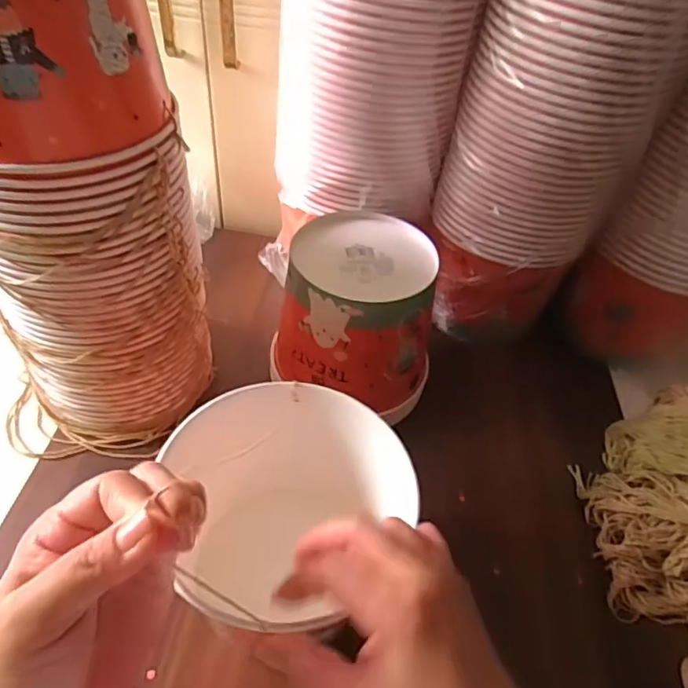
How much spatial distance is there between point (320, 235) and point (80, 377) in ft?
0.79

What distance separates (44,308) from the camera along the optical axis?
387 millimetres

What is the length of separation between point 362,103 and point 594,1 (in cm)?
17.9

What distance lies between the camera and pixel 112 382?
0.45 meters

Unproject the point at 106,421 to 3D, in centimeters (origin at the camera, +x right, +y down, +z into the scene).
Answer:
(-21.6, 7.0, 48.0)

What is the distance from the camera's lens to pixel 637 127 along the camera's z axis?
399mm

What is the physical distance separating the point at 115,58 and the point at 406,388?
0.35m

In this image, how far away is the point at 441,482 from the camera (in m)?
0.50

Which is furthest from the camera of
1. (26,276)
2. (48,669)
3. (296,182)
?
(296,182)

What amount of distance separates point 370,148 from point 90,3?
9.67 inches

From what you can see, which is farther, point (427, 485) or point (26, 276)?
point (427, 485)

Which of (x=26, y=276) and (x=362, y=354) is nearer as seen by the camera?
(x=26, y=276)

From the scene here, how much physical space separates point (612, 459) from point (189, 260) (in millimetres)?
444

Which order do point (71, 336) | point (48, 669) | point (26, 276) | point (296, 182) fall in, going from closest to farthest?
point (48, 669)
point (26, 276)
point (71, 336)
point (296, 182)

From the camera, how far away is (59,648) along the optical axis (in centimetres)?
19.1

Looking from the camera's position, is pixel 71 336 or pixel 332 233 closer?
pixel 71 336

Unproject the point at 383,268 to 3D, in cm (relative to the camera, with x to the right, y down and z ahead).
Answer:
(3.5, -6.7, 46.3)

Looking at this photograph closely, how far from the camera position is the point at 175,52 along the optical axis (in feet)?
1.99

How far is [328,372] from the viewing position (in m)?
0.47

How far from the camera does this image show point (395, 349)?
46.7cm

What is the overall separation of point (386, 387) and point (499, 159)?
0.728 ft

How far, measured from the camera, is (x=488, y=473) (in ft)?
1.63

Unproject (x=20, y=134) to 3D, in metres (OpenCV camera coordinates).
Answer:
(-0.188, -0.122, 0.307)
